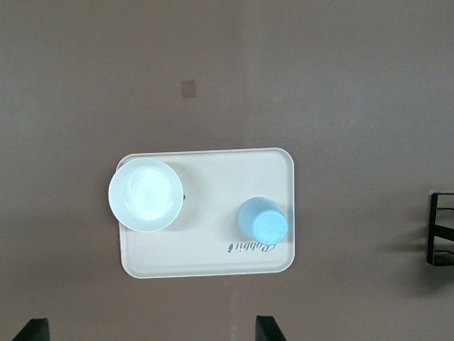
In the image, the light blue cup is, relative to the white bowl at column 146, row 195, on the right.
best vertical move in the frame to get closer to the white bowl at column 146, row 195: up
